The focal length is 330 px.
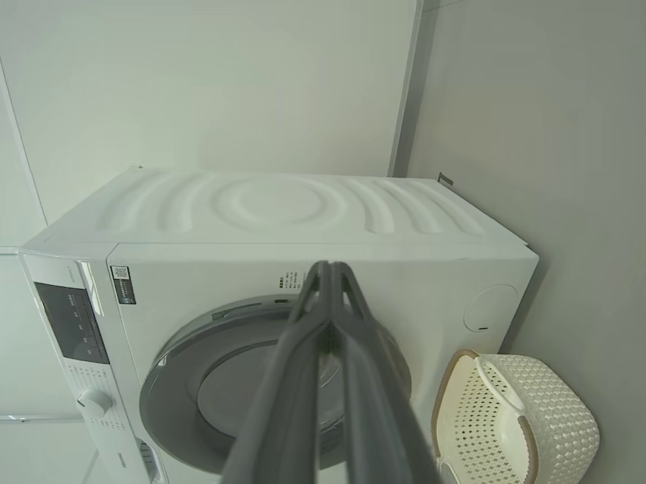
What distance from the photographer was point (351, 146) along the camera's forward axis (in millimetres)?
1029

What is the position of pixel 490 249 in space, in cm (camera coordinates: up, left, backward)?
(-1.2, -27.1, -53.7)

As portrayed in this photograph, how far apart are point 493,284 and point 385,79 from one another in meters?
0.691

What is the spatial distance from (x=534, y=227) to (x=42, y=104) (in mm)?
1198

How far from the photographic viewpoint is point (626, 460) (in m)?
0.422

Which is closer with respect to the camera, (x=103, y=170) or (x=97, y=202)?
(x=97, y=202)

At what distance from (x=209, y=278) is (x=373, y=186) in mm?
420

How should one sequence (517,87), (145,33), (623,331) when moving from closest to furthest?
(623,331) < (517,87) < (145,33)

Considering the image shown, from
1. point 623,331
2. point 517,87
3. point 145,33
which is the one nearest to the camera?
point 623,331

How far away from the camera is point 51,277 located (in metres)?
0.397

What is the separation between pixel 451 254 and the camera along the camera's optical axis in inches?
20.01

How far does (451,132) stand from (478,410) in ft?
2.184

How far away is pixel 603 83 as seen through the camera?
47.3 centimetres

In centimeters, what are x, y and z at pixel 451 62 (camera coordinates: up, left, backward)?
(49.0, -34.7, -88.5)

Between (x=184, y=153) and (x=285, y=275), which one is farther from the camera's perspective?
(x=184, y=153)

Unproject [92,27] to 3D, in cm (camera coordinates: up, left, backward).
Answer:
(53.0, 56.8, -77.0)

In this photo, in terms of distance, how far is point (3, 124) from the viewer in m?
0.796

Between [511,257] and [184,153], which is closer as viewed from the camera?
[511,257]

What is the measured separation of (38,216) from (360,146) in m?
0.965

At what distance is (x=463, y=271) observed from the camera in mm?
521

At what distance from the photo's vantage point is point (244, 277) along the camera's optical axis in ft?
1.477

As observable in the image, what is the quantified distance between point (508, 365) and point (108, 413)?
647 mm

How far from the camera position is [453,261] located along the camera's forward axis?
50.8 centimetres
